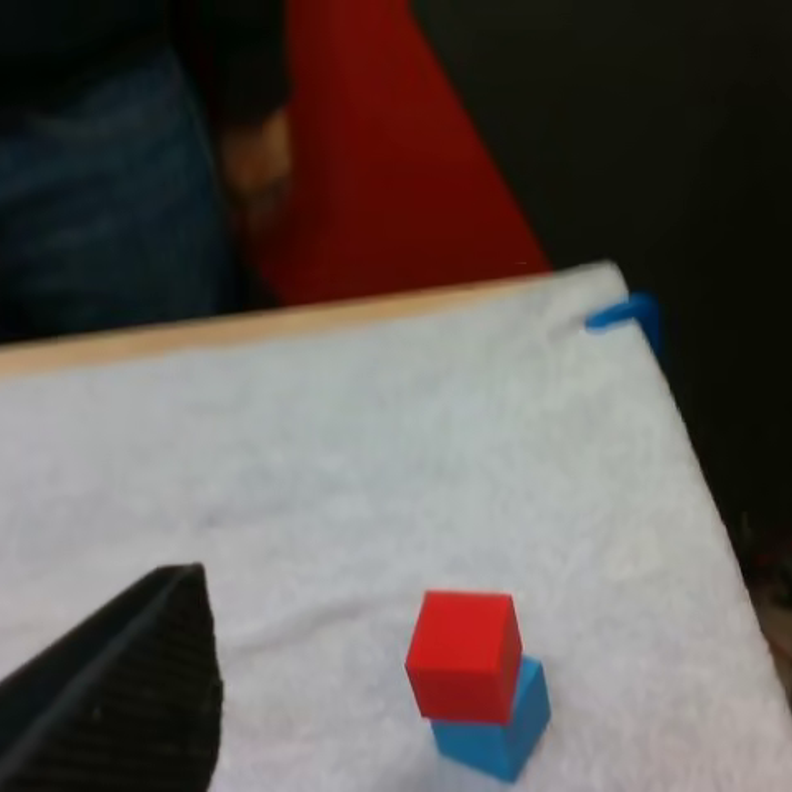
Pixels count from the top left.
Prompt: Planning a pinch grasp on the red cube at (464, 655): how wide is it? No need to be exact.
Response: 0.05 m

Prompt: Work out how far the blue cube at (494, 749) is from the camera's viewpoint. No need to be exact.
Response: 0.44 m

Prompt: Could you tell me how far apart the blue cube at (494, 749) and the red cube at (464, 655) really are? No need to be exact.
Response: 0.05 m

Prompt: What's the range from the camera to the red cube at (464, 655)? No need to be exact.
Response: 0.42 m

